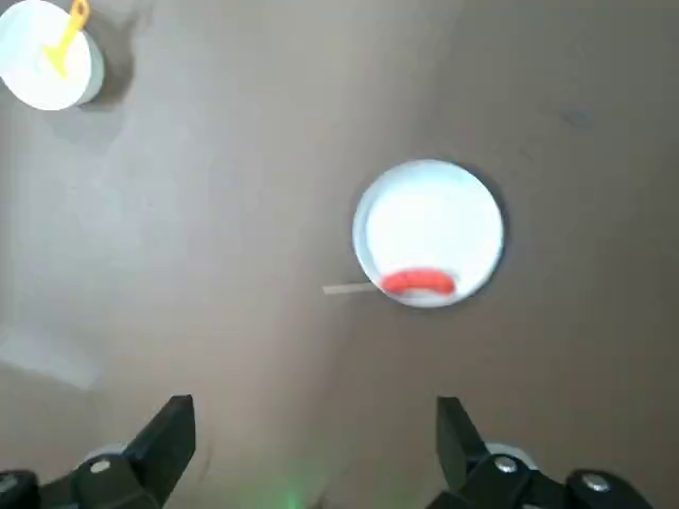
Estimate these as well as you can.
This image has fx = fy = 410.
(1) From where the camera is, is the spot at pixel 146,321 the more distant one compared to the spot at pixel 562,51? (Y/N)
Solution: Y
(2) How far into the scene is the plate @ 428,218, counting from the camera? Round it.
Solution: 53 centimeters
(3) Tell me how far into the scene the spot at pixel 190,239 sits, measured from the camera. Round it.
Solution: 57 centimeters
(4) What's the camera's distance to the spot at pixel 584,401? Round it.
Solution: 57 centimeters
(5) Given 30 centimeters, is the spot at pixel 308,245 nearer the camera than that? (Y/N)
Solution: N
